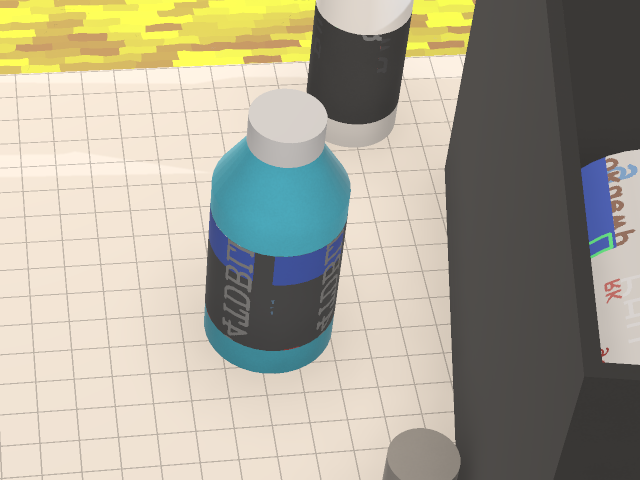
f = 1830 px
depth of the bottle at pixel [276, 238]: 70.1 cm
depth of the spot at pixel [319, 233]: 70.6 cm
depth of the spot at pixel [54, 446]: 72.8 cm
